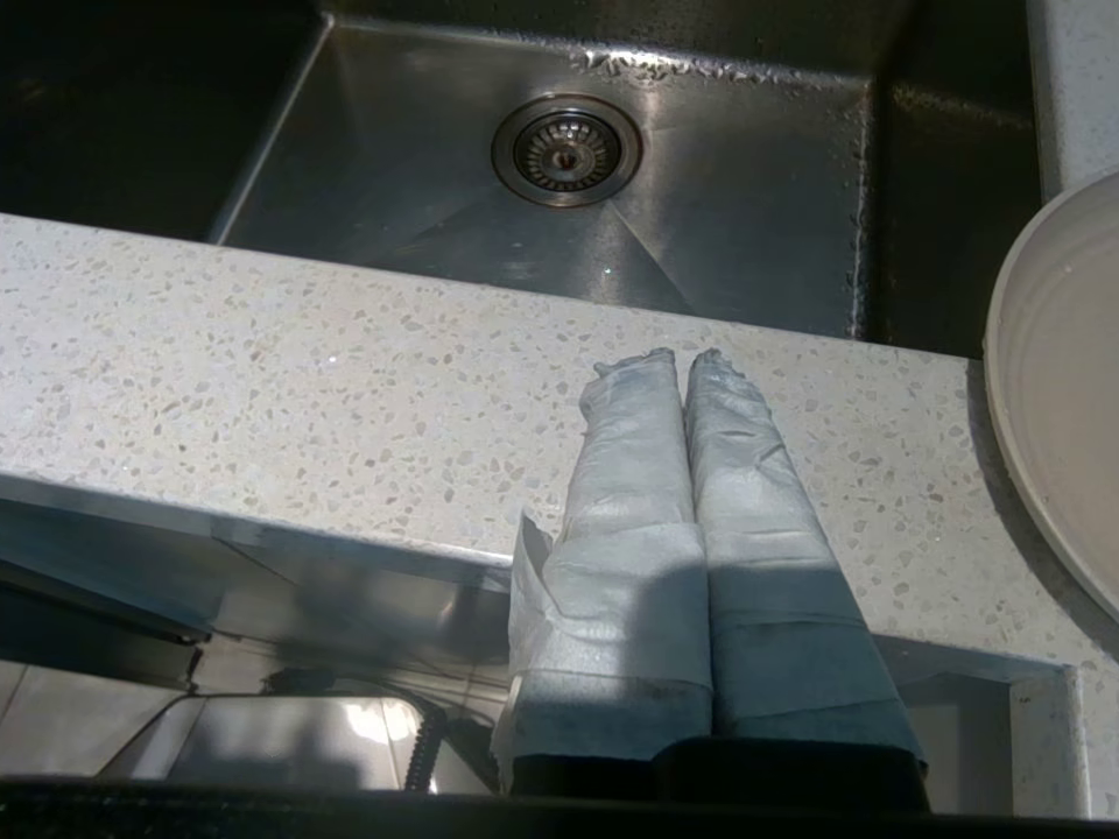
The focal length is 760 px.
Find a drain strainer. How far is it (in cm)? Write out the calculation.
Position in the image: (568, 143)
Edge pixels: (492, 151), (639, 151)
Span in pixels = 639 - 492 = 147 px
Actual span ≈ 11.7 cm
Depth = focal length * actual span / span in pixels = 760 * 11.7 / 147 = 60.5 cm
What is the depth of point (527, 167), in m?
0.595
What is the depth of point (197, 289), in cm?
27.6
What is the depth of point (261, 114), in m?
0.597
